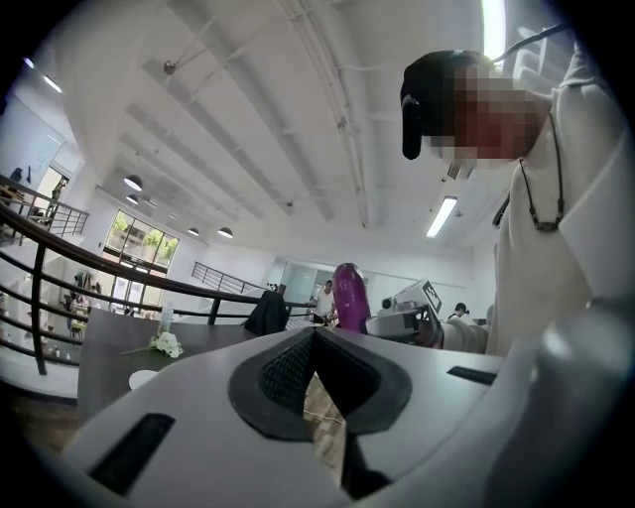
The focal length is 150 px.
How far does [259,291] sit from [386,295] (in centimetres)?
318.9

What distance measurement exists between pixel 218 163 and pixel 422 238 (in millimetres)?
5626

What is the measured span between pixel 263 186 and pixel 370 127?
3.003 m

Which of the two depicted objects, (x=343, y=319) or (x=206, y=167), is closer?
(x=343, y=319)

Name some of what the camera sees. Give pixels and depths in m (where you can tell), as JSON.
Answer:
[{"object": "table", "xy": [109, 346]}, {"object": "eggplant", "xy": [348, 297], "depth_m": 0.178}]

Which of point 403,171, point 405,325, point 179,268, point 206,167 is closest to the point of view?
point 405,325

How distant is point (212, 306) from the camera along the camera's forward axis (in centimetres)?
118.3

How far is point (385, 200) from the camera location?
2.921 metres

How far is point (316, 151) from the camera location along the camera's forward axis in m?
2.436

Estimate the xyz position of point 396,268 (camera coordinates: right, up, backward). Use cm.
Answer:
(205.1, -37.7, -349.8)

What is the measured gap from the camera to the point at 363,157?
6.598ft

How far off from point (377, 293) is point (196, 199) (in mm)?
6890

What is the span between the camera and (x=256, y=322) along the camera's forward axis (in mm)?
1301

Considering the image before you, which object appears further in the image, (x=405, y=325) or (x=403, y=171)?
(x=403, y=171)

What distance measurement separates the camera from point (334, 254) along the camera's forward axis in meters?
4.304

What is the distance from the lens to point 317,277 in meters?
5.430

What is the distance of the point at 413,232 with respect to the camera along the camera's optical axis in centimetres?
349.1

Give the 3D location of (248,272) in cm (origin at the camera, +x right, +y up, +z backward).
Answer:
(-247.3, -70.9, -532.5)
